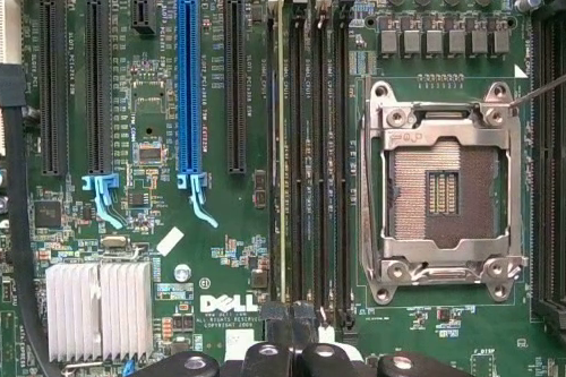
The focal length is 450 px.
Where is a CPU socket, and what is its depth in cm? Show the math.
Location: (440, 169)
Edges: (438, 103), (442, 283)
Size in pixels = √((442 - 438)² + (283 - 103)²) = 180 px
True size ≈ 8.2 cm
Depth = focal length × true size / size in pixels = 450 × 8.2 / 180 = 20.5 cm
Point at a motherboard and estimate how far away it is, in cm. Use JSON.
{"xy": [274, 78], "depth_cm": 20.3}
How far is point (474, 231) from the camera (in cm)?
20.5
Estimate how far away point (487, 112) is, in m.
0.203
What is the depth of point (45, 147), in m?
0.195
